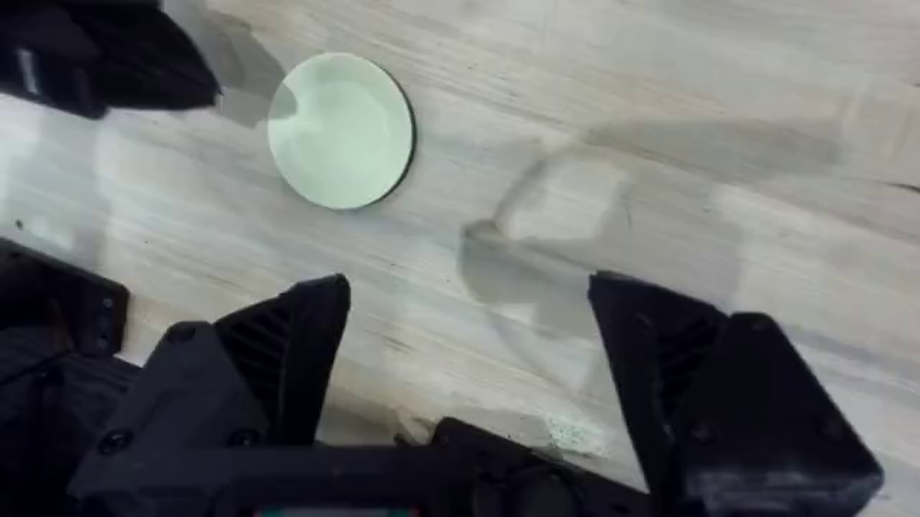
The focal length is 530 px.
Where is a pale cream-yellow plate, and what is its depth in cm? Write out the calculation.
Pixel: (339, 115)
Endpoints: (340, 53), (340, 208)
Size in the image = 208 − 53 = 155 px
Actual size ≈ 11.5 cm
Depth = focal length × actual size ÷ size in the image = 530 × 11.5 ÷ 155 = 39.3 cm
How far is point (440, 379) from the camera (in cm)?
42.6
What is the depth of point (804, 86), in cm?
33.9
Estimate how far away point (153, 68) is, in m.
0.293
